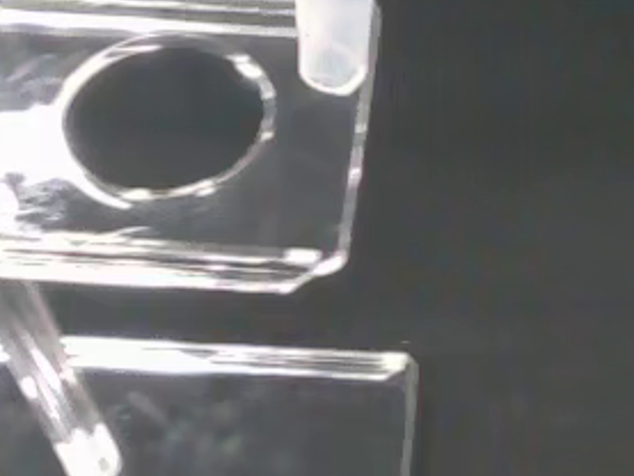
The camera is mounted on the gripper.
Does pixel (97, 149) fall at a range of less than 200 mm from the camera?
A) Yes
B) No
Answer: B) No
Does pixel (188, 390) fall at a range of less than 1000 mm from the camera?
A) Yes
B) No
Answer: A) Yes
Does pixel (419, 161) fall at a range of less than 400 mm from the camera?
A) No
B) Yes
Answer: A) No
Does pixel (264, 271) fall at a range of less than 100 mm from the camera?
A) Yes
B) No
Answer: B) No
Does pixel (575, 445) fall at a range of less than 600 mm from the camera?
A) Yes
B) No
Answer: A) Yes
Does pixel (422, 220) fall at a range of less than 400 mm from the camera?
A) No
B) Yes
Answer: A) No
